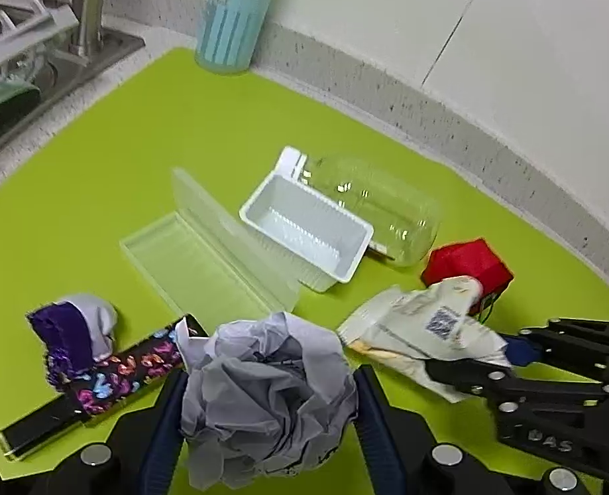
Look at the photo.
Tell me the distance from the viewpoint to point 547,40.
About 0.334 meters.
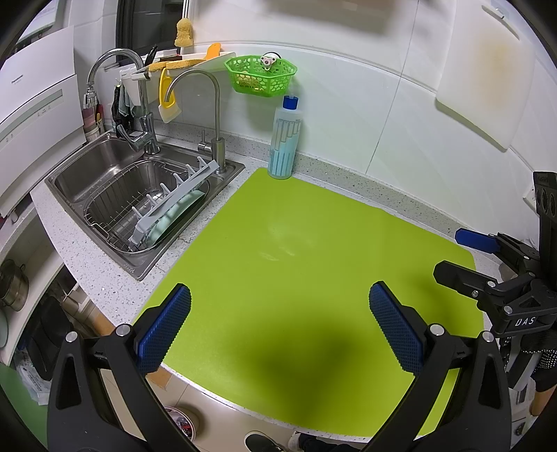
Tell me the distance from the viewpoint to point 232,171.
About 0.535 meters.
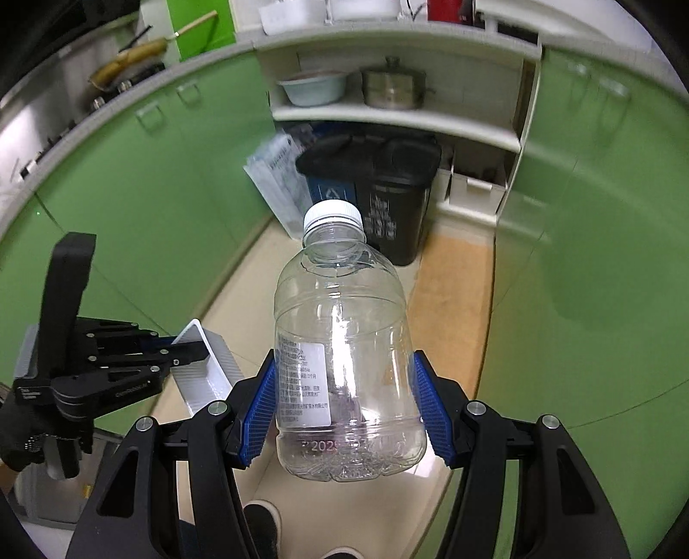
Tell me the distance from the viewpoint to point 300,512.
About 0.503 meters.
